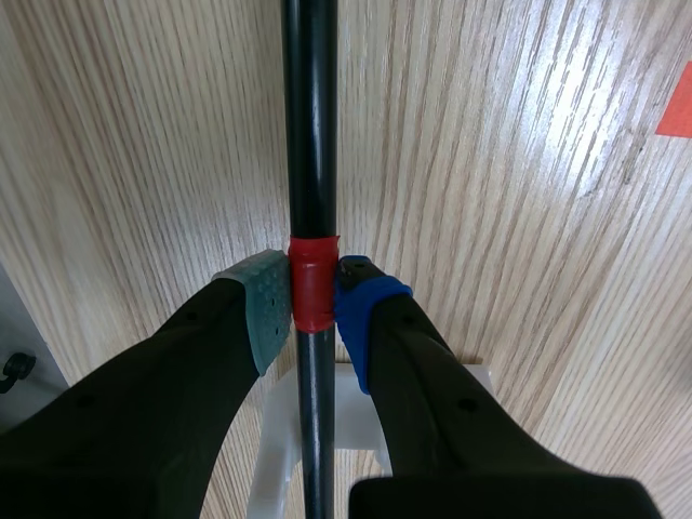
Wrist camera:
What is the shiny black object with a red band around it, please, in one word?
Rod
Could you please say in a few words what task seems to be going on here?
Gripping a black rod
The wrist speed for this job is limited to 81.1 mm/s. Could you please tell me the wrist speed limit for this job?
The wrist speed limit is 81.1 mm/s.
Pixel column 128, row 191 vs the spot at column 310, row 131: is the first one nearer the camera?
No.
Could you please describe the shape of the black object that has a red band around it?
Long, thin and cylindrical
